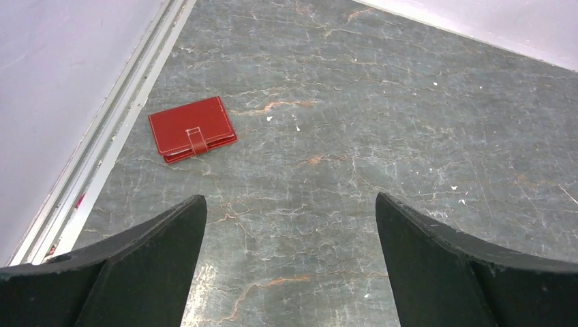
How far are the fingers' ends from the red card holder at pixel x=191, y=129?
About 302 millimeters
